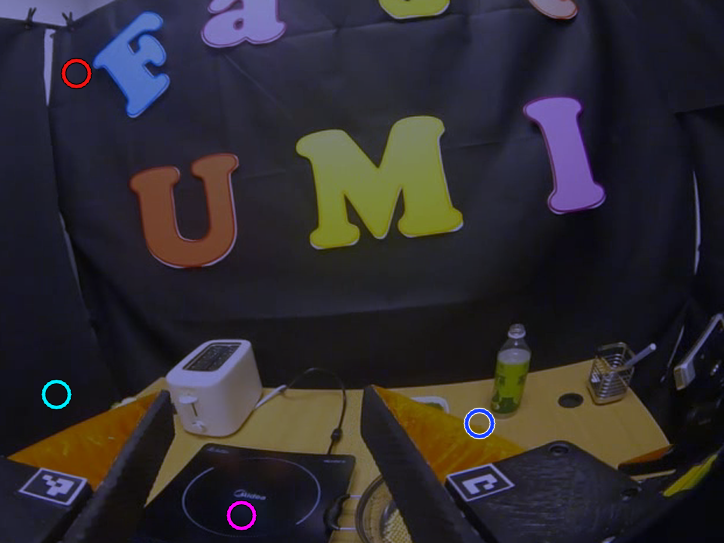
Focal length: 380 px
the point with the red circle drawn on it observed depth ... 0.753 meters
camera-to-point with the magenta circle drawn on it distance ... 0.386 meters
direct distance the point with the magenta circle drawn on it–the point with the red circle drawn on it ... 1.362 meters
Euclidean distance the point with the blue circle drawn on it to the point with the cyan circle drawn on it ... 1.072 meters
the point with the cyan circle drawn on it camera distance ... 0.745 meters
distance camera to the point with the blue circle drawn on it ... 0.620 meters
